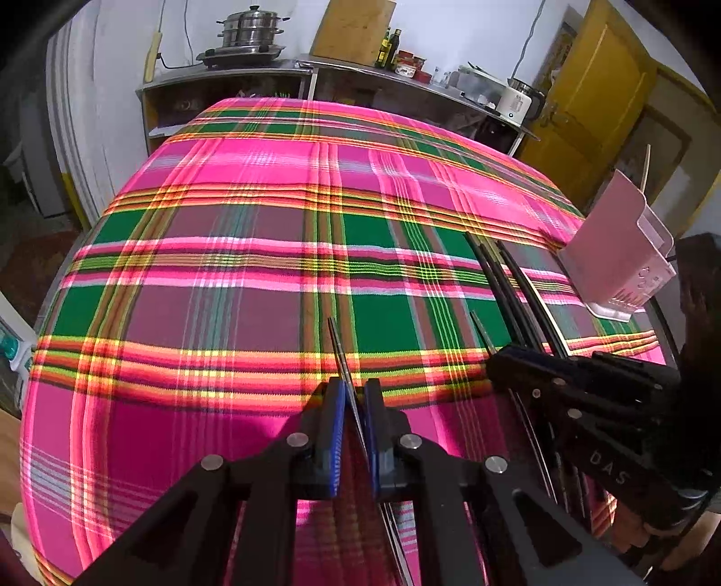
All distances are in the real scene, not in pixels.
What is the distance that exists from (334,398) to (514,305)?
0.522 feet

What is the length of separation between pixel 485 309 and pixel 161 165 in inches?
12.44

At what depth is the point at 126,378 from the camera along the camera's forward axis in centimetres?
9.9

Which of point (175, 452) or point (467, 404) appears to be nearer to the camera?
point (175, 452)

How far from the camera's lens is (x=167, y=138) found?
829mm

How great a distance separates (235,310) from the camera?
0.135 metres

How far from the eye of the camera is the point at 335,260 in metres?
0.170

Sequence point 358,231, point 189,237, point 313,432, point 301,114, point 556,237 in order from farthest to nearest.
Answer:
point 301,114, point 556,237, point 358,231, point 189,237, point 313,432

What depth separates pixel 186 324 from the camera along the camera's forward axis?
4.87 inches

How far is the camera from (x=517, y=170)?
44.6cm

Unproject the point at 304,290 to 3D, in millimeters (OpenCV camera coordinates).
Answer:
(-29, -14, 153)

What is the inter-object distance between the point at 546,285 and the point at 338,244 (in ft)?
0.659

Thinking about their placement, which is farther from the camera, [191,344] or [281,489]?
[191,344]

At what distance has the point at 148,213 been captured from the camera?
0.510ft

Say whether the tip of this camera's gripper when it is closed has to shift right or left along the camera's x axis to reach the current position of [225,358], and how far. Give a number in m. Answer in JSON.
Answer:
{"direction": "left", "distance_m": 0.063}

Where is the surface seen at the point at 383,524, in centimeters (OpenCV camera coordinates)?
(1.1, 9.2, 9.6)

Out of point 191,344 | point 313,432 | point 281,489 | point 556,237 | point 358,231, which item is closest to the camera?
point 281,489

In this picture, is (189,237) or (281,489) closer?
(281,489)

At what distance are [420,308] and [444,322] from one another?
1.8 cm

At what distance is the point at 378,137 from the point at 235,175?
210 millimetres

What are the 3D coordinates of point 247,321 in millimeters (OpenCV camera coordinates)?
(-56, 3, 134)

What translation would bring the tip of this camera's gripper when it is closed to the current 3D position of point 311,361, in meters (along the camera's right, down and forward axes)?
(-0.022, -0.013, 0.001)

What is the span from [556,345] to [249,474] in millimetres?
218

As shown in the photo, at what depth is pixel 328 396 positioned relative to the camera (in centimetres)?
10.7

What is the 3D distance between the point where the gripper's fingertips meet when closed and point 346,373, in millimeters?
9

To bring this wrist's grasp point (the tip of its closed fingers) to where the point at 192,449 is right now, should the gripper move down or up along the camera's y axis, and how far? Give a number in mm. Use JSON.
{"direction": "down", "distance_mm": 24}

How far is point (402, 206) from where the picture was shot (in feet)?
0.733
